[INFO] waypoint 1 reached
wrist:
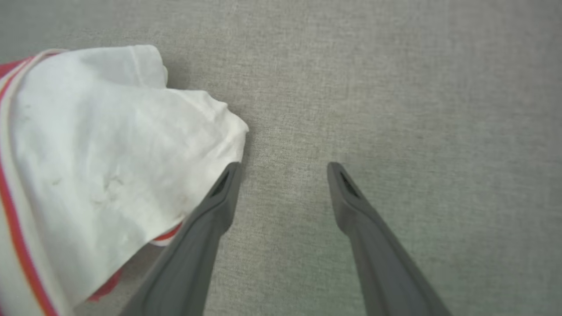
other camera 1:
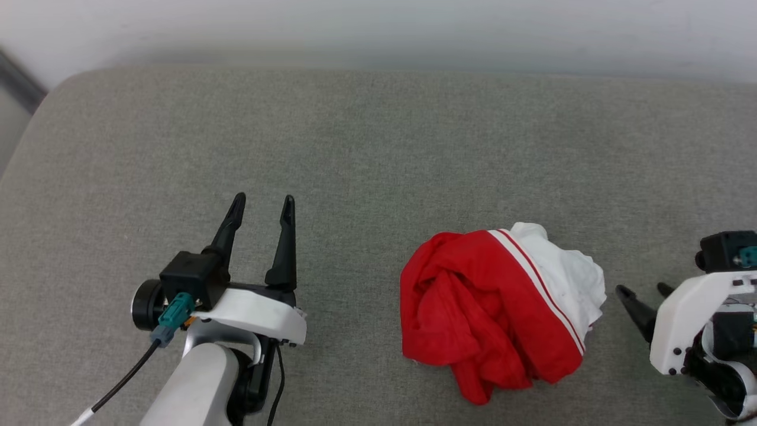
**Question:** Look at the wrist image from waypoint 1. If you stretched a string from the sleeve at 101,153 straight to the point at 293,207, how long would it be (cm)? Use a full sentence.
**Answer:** Taking depth into account, the sleeve at 101,153 and the point at 293,207 are 9.8 cm apart.

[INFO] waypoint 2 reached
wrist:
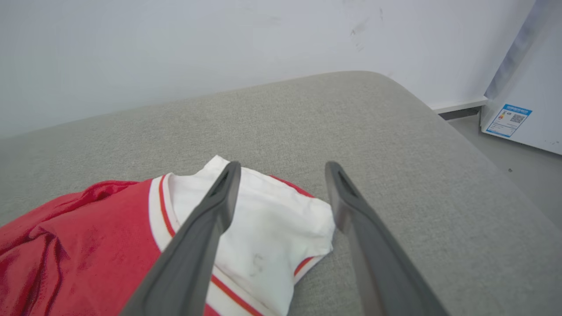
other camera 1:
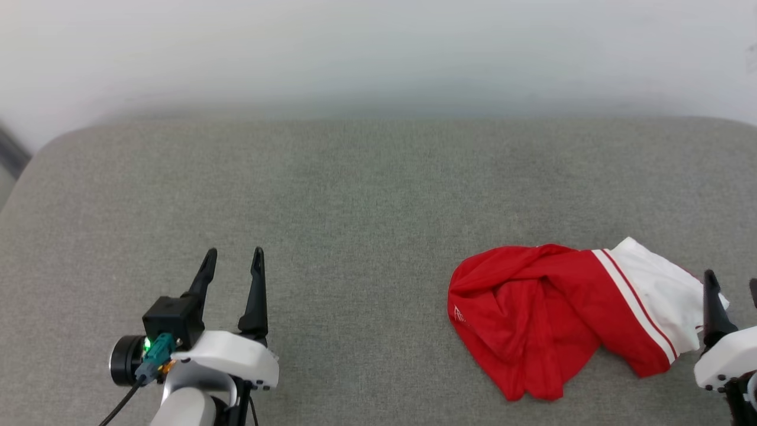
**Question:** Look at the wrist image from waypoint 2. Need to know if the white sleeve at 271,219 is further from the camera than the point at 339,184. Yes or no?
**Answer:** Yes

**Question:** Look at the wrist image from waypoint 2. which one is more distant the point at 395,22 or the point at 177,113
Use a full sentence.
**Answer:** Of the point at 395,22 and the point at 177,113, the more distant from the viewpoint is the point at 395,22.

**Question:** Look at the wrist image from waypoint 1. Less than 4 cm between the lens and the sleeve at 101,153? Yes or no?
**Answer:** No

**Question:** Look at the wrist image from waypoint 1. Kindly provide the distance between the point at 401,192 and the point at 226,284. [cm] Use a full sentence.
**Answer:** The distance from the point at 401,192 to the point at 226,284 is 12.0 cm.

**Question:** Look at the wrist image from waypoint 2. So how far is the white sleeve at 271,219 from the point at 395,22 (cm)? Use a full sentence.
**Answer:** The point at 395,22 lies at a distance from the white sleeve at 271,219 of about 60.3 cm.

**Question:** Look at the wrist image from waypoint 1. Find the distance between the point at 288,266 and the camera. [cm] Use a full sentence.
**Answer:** Relative to the camera, the point at 288,266 sits at a depth of 12.7 cm.

